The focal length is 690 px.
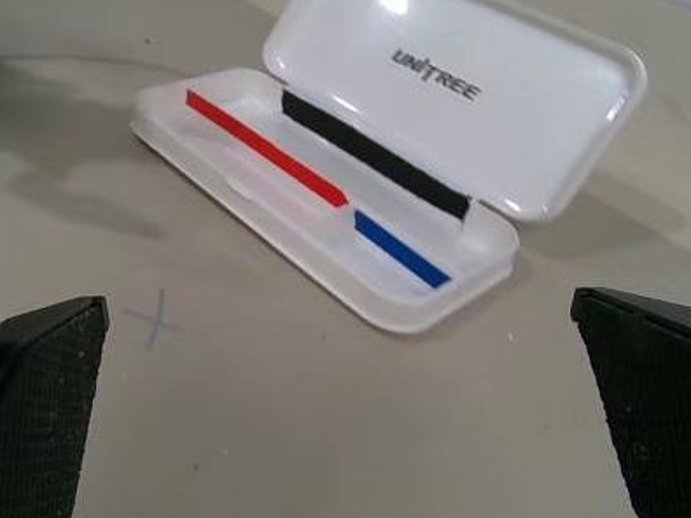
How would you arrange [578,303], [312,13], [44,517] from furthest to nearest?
[312,13], [578,303], [44,517]

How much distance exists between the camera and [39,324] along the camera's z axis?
80 millimetres

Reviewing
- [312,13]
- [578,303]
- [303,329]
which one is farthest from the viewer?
[312,13]

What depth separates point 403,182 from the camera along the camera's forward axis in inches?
13.53

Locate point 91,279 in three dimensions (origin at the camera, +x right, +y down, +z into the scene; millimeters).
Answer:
(-103, 8, 272)

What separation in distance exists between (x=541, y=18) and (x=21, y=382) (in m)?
0.30

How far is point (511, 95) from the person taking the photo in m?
0.32

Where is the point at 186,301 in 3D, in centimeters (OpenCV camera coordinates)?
(-6.4, 1.7, 27.3)

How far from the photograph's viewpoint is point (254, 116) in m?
0.38

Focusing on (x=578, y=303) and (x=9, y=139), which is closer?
(x=578, y=303)

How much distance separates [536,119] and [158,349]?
19.0cm

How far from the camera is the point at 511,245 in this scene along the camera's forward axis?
30.8cm

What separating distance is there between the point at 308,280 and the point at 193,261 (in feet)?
0.17

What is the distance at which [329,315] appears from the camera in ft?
0.93

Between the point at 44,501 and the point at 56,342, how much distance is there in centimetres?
1.8

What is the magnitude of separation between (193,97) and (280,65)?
55mm

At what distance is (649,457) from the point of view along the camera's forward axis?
85 mm

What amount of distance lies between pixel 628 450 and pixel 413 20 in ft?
0.98

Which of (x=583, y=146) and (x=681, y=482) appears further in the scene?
(x=583, y=146)

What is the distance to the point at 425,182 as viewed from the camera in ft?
1.10

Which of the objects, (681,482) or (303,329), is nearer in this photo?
(681,482)

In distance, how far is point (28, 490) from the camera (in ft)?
0.23

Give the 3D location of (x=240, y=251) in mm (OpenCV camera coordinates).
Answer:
(-47, -3, 303)
